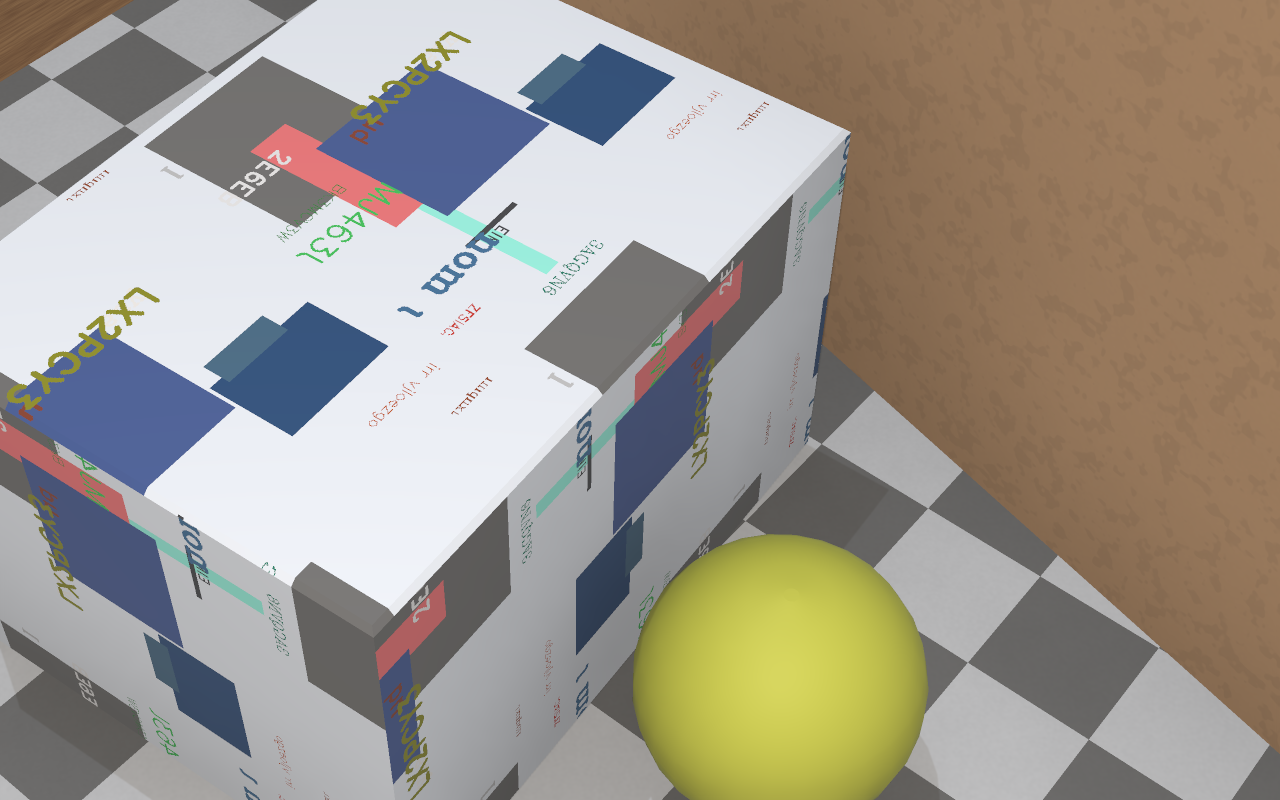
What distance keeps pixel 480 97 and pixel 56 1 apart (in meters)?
1.648

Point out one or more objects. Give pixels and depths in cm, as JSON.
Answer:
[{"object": "ball", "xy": [779, 675], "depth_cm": 24.7}]

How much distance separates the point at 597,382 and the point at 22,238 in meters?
0.077

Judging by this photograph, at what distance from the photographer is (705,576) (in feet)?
0.848

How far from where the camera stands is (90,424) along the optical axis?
0.231m

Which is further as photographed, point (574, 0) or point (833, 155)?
point (574, 0)

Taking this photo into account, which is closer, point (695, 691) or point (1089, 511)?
point (695, 691)

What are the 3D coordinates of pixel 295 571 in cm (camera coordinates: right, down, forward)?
(-3.8, 1.9, 21.8)

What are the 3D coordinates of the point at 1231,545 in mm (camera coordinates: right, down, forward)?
(82, 20, 272)

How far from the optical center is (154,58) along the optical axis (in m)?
0.381

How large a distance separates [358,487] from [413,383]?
1.7 centimetres

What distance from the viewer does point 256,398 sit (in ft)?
0.770

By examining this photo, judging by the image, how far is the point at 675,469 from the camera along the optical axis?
0.272 meters

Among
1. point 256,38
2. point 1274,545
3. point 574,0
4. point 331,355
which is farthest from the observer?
point 256,38

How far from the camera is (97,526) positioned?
240 mm

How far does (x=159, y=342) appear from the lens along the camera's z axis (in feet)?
0.788

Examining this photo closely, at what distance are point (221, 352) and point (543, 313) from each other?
0.130ft

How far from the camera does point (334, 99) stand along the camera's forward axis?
10.68 inches
